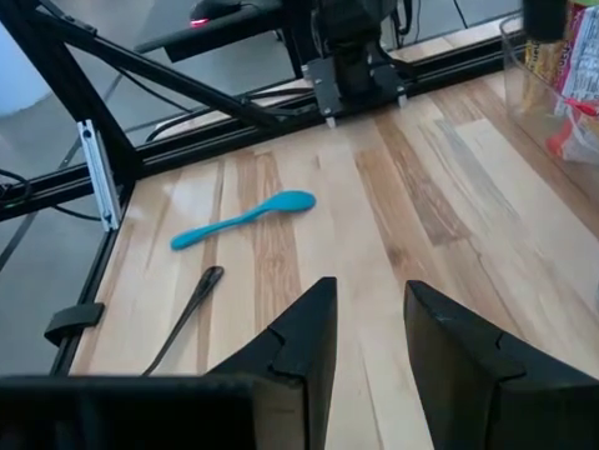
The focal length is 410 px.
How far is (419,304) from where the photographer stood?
0.09m

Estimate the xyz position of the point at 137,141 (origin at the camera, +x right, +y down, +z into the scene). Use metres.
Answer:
(-0.255, -0.132, 0.669)

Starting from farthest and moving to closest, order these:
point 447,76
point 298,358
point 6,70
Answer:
point 6,70, point 447,76, point 298,358

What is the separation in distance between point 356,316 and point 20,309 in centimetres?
207.4

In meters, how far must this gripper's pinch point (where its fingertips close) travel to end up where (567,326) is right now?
0.26

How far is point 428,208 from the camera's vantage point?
0.41 meters

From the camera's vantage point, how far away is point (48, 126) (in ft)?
11.84

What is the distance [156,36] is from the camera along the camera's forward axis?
0.98 metres

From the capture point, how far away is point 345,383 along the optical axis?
0.31 m

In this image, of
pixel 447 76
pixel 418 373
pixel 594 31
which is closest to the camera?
pixel 418 373

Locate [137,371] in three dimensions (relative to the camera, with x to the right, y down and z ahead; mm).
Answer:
(-144, 132, 375)

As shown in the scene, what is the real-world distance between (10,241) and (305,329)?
2.84 meters

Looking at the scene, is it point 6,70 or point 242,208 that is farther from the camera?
point 6,70

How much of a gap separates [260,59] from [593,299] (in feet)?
10.16

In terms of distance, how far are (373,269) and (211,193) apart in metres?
0.27

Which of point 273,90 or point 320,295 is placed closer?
point 320,295

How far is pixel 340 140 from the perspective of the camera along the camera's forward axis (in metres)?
0.56

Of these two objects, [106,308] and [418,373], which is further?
[106,308]

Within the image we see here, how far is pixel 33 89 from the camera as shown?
373.8 cm

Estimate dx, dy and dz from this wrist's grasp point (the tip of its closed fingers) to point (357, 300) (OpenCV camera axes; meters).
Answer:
(0.032, 0.048, 0.250)

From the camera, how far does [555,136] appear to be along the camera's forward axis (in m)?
0.41

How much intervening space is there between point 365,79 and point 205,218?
29.5 cm

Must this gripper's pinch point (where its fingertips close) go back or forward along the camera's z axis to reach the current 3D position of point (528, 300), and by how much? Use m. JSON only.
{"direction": "forward", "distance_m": 0.199}

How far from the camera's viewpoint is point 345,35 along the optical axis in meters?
0.52

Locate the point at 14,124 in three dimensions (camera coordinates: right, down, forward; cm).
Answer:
(-258.4, -91.5, 390.8)

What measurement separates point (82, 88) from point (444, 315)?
59.2cm

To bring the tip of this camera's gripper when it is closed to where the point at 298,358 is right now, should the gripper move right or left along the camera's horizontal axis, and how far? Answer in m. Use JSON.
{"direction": "left", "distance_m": 0.020}
